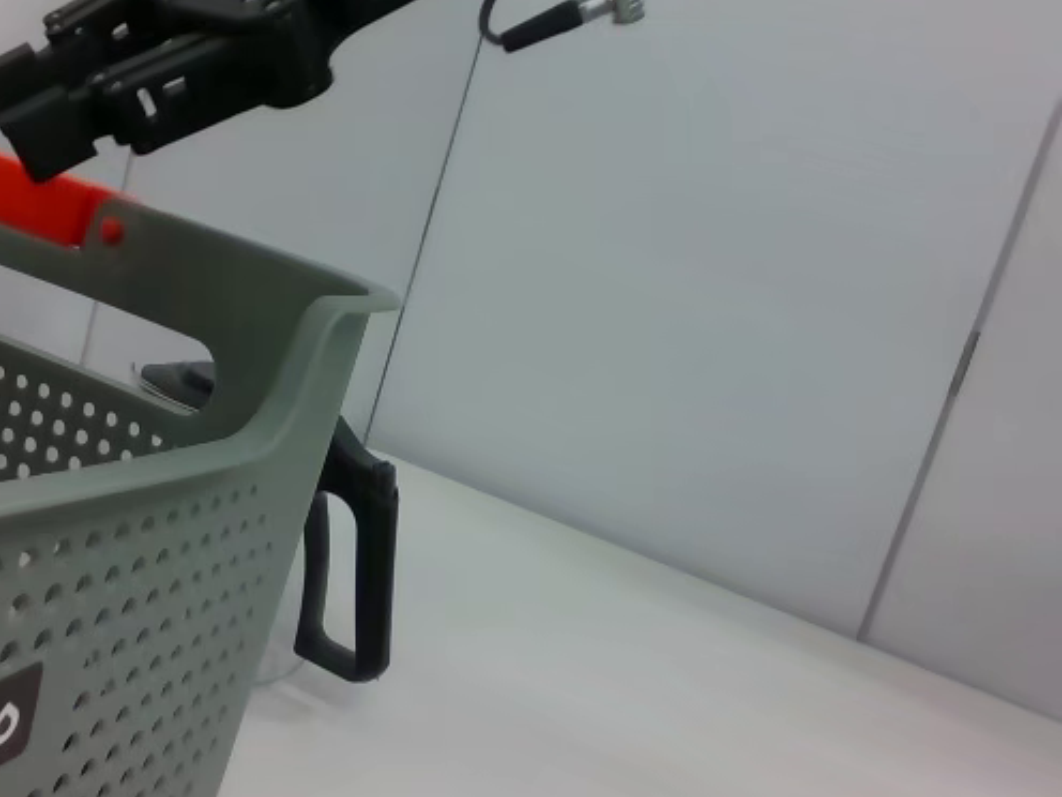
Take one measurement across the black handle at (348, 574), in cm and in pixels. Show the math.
Real size ≈ 9.7 cm
Endpoints: (340, 677), (359, 442)
Apparent size = √((359 - 340)² + (677 - 442)²) = 236 px
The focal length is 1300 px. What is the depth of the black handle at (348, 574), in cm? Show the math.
Depth = focal length × real size / apparent size = 1300 × 9.7 / 236 = 53.4 cm
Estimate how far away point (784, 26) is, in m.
0.856
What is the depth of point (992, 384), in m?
0.813
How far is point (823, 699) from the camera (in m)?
0.724
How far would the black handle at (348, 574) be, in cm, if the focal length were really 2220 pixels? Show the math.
Depth = focal length × real size / apparent size = 2220 × 9.7 / 236 = 91.2 cm
